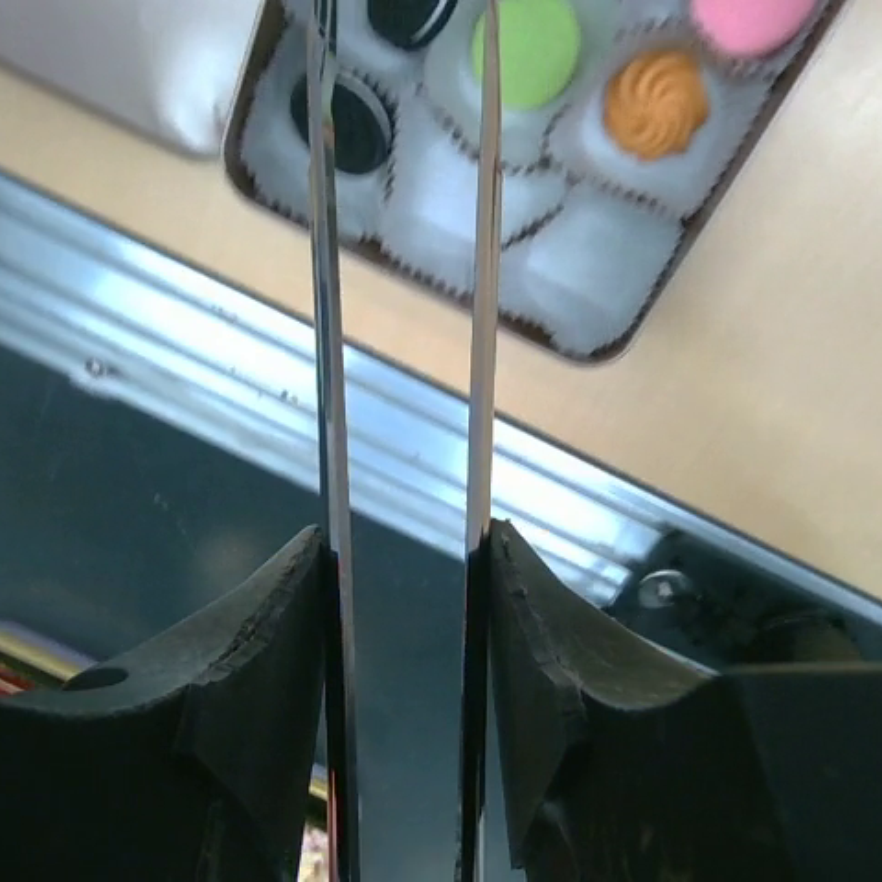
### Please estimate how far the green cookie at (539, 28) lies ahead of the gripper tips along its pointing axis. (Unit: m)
About 0.225 meters

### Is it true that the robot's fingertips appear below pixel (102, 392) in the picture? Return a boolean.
True

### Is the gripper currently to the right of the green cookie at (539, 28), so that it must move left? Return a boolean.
False

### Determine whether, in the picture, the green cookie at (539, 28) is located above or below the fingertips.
Above

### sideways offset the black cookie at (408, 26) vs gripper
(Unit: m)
Left by 0.004 meters

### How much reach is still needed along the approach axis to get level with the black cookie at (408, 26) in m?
About 0.219 meters

